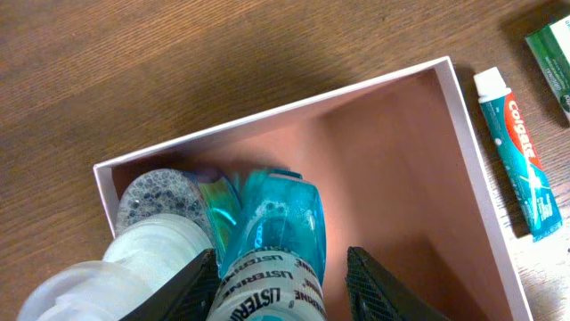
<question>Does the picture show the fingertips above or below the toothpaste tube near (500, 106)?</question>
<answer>The fingertips appear below the toothpaste tube near (500, 106) in the picture.</answer>
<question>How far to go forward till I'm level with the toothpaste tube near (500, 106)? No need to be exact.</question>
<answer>The toothpaste tube near (500, 106): 15 cm.</answer>
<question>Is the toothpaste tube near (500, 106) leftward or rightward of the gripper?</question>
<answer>For the toothpaste tube near (500, 106), it's right.</answer>
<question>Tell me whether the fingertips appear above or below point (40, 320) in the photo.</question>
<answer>In the photo, the fingertips are above point (40, 320).</answer>
